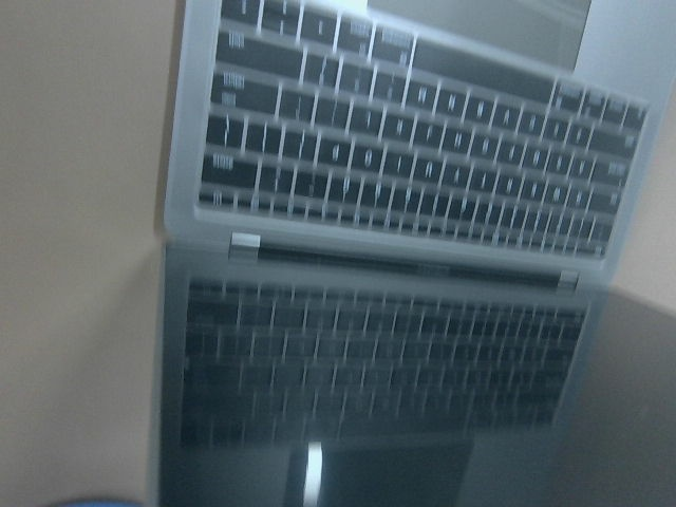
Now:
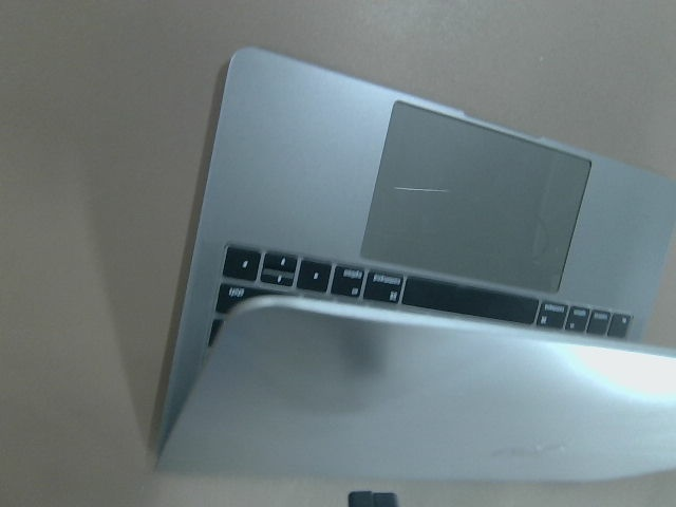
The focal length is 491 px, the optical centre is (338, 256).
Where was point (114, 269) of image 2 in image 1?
[103, 9]
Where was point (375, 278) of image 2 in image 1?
[383, 36]
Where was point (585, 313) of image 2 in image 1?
[601, 101]
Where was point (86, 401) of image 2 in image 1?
[84, 161]
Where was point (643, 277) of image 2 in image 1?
[661, 64]
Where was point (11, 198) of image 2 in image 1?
out of view
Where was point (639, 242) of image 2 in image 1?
[658, 23]
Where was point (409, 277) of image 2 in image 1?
[419, 39]
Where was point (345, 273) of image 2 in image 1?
[352, 29]
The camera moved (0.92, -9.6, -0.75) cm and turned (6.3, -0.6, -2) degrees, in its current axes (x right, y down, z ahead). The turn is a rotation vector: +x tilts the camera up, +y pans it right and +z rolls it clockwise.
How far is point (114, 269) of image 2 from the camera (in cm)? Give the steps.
In image 1: (103, 9)
Lens distortion: small
Corrected for the turn = (103, 9) rotated by (-6.3, 0.6, 2) degrees = (128, 67)
Shift in y = 67 - 269 = -202 px
Pixels from centre = 67 - 256 = -189 px
Depth = (focal length * move down - pixels from centre * move ahead) / shift = (491 * (-9.6) - (-189) * (-0.75)) / (-202) = (-4713.6 - 141.75) / (-202) = -4855.35 / (-202) = 24.0 cm
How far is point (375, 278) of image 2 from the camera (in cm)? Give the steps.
In image 1: (383, 36)
Lens distortion: small
Corrected for the turn = (383, 36) rotated by (-6.3, 0.6, 2) degrees = (393, 100)
Shift in y = 100 - 278 = -178 px
Pixels from centre = 100 - 256 = -156 px
Depth = (focal length * move down - pixels from centre * move ahead) / shift = (491 * (-9.6) - (-156) * (-0.75)) / (-178) = (-4713.6 - 117) / (-178) = -4830.6 / (-178) = 27.1 cm
